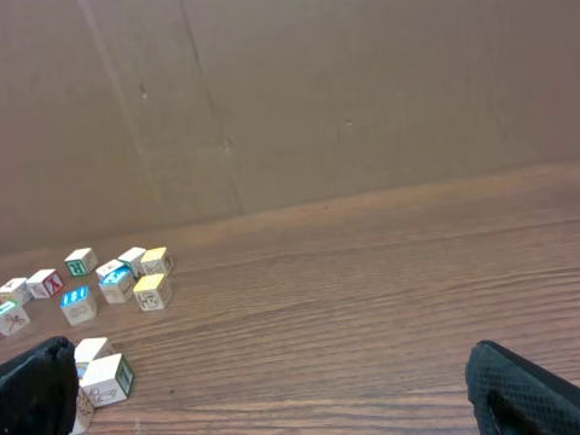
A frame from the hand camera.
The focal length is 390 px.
Between the spot at (125, 73) and the spot at (522, 204), the one more in the foreground is the spot at (522, 204).
Between the spot at (235, 261) and the spot at (81, 224), the one closer to the camera is the spot at (235, 261).
Of the pair the spot at (371, 74) and the spot at (514, 219), the one farther out is the spot at (371, 74).
The depth at the spot at (76, 283) is 57.0 centimeters.
